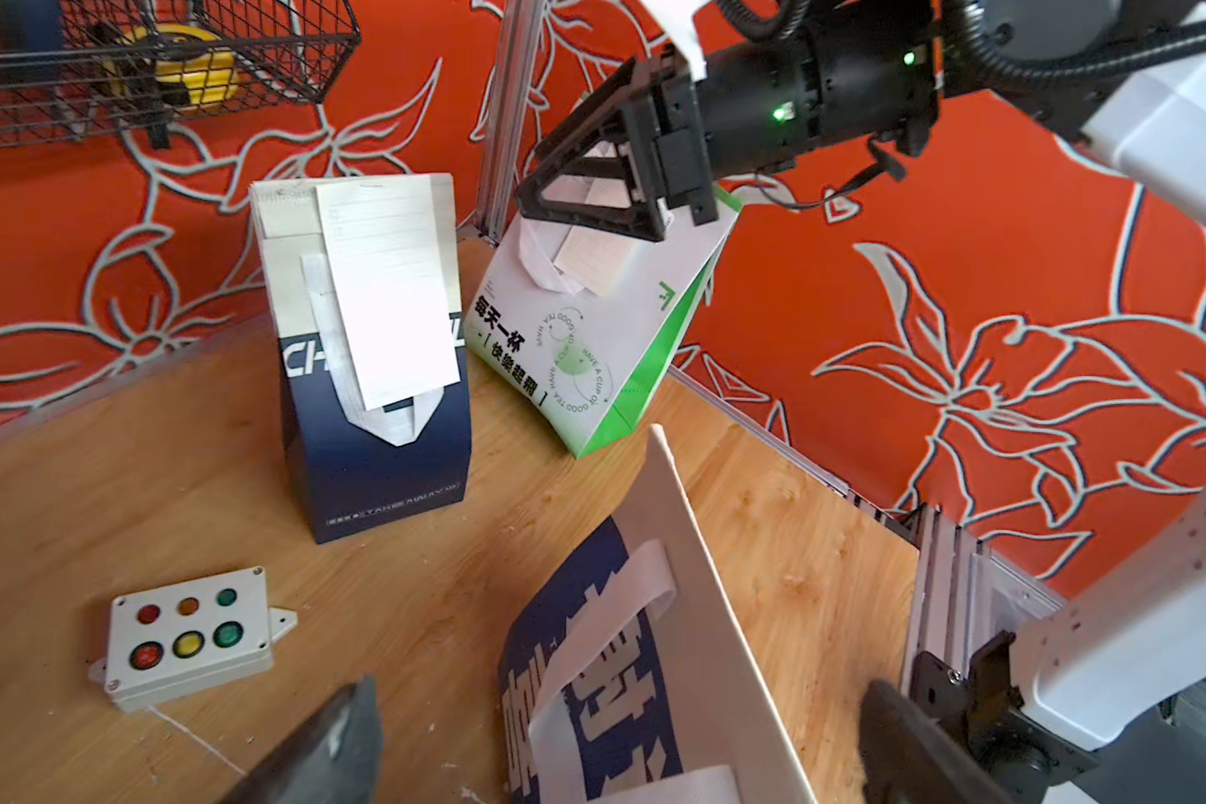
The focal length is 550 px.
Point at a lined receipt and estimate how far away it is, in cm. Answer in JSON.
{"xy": [379, 224], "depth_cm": 35.7}
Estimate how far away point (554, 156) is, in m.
0.272
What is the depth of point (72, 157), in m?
0.400
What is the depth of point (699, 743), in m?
0.230
